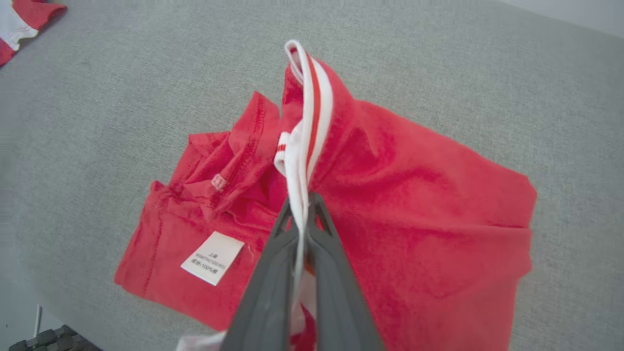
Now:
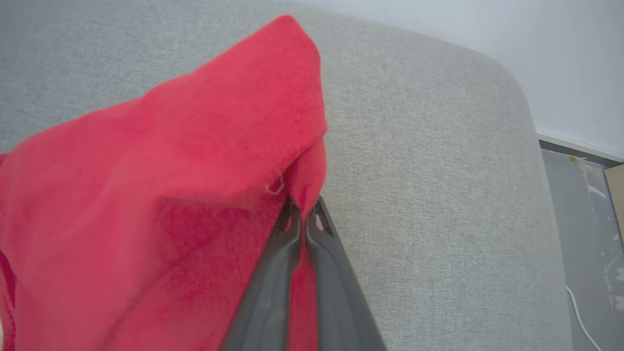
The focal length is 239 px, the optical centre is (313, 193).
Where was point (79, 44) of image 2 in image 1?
[349, 22]
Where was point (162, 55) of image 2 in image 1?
[416, 36]
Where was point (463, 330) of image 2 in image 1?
out of view
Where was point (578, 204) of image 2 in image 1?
out of view
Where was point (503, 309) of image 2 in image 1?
out of view
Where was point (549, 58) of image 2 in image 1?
out of view
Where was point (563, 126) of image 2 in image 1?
out of view
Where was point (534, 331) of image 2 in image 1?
out of view
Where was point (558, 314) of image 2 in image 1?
out of view
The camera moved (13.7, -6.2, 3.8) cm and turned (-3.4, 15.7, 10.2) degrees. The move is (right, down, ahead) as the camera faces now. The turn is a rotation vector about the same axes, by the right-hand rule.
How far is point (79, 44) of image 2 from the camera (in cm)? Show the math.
In image 1: (349, 22)
Lens distortion: too large to triangulate
Depth by eye ≈ 19.0 cm
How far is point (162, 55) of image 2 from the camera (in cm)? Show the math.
In image 1: (416, 36)
Lens distortion: small
With the camera's turn undone = (416, 36) rotated by (3.4, -15.7, -10.2) degrees = (319, 15)
Parallax in x = 319 − 162 = 157 px
Pixels from centre = 319 − 313 = 6 px
Depth = (focal length × move right − pixels from centre × move ahead) ÷ parallax = (239 × 13.7 − 6 × 3.8) ÷ 157 = (3274.3 − 22.8) ÷ 157 = 3251.5 ÷ 157 = 20.7 cm
